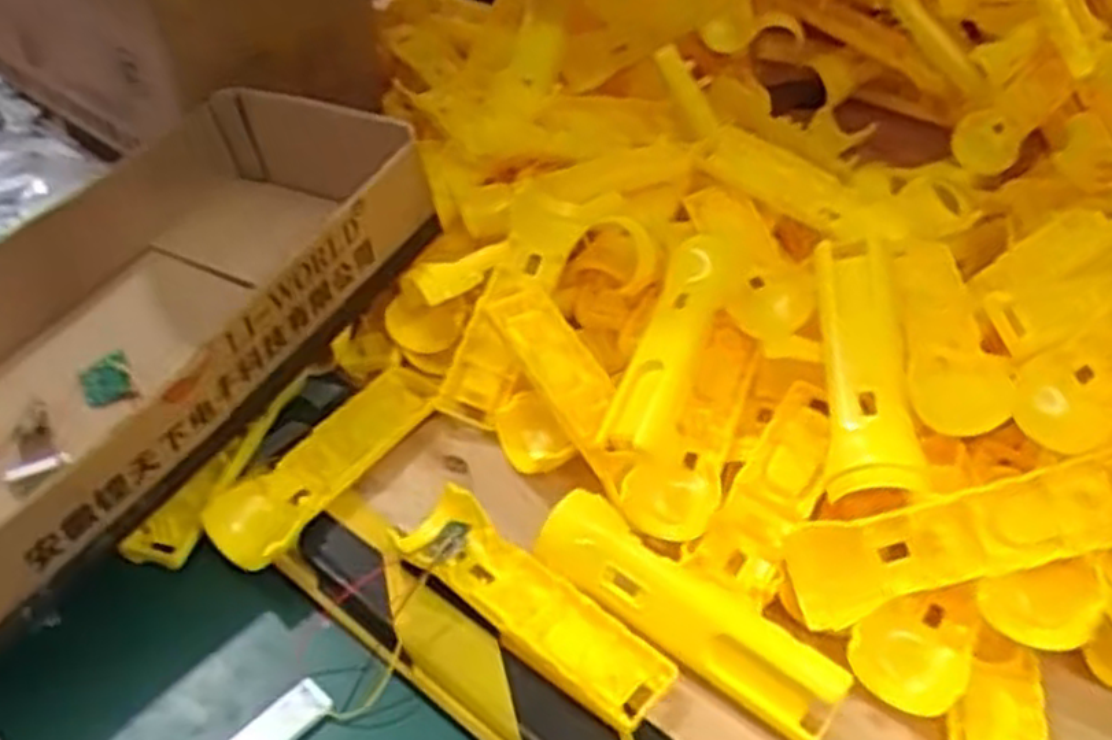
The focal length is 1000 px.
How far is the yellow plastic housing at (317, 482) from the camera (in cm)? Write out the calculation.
Edges: (218, 551), (423, 377)
True size ~ 16.0 cm
Size in the image = sqrt((423 - 218)**2 + (551 - 377)**2) = 269 px
Distance = focal length * true size / size in the image = 1000 * 16.0 / 269 = 59.5 cm
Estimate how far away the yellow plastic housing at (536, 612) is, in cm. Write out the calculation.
Edges: (425, 518), (652, 708)
True size ~ 15.4 cm
Size in the image = sqrt((652 - 425)**2 + (708 - 518)**2) = 296 px
Distance = focal length * true size / size in the image = 1000 * 15.4 / 296 = 52.0 cm
